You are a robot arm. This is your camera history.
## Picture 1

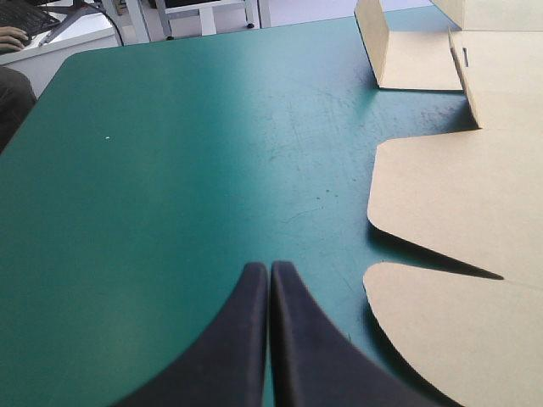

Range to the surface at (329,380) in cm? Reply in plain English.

The camera depth at the surface at (329,380) is 6.5 cm.

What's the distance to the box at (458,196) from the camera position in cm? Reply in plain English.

The box at (458,196) sits 36.9 cm from the camera.

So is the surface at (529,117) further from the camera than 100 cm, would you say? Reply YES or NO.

NO

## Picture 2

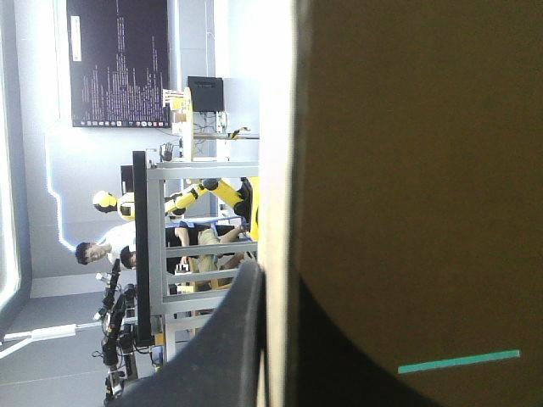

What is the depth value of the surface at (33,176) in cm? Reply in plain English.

In camera coordinates, the surface at (33,176) has a depth of 483.5 cm.

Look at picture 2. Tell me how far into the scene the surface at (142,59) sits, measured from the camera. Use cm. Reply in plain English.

Seen from the camera, the surface at (142,59) lies at a depth of 492.2 cm.

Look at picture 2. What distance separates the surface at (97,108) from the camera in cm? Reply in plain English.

From where the picture was taken, the surface at (97,108) is about 488.6 cm away.

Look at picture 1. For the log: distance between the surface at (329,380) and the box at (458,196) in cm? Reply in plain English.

The real-world distance between the surface at (329,380) and the box at (458,196) is approximately 34.3 cm.

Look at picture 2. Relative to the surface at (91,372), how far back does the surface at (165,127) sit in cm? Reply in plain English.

Measured from the camera, the surface at (165,127) sits behind the surface at (91,372) by 121.0 cm.

